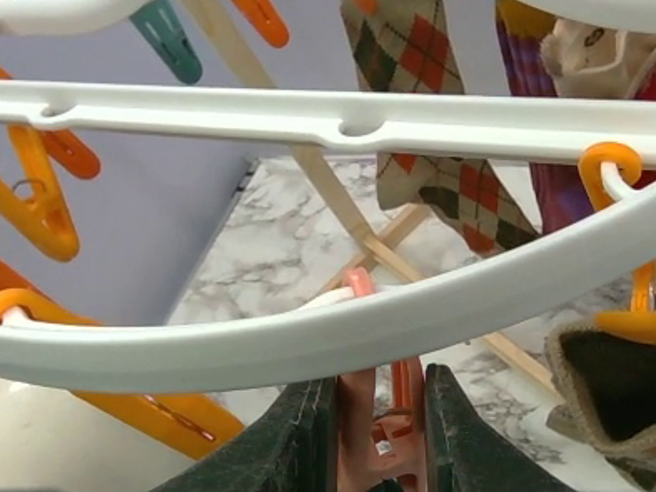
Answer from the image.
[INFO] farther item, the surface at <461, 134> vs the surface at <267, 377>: the surface at <461, 134>
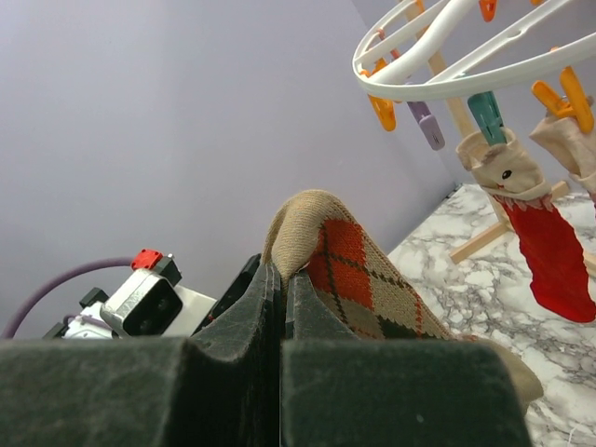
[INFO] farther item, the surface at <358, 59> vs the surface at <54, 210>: the surface at <54, 210>
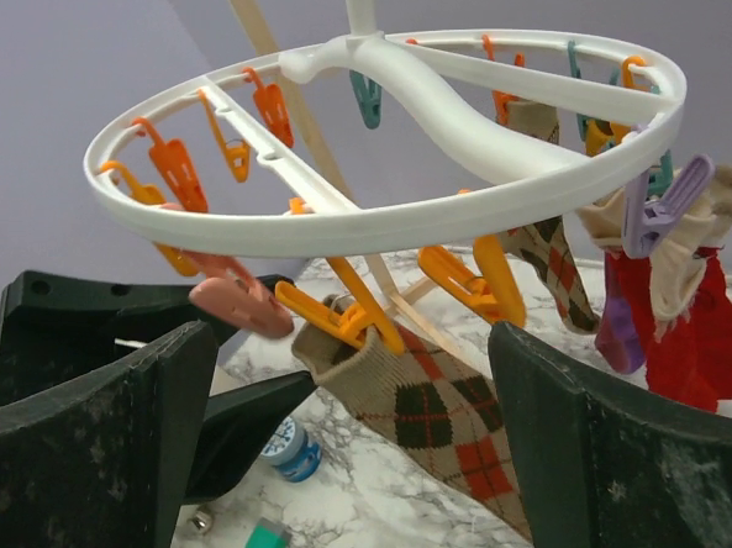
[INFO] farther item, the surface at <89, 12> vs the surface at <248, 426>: the surface at <89, 12>
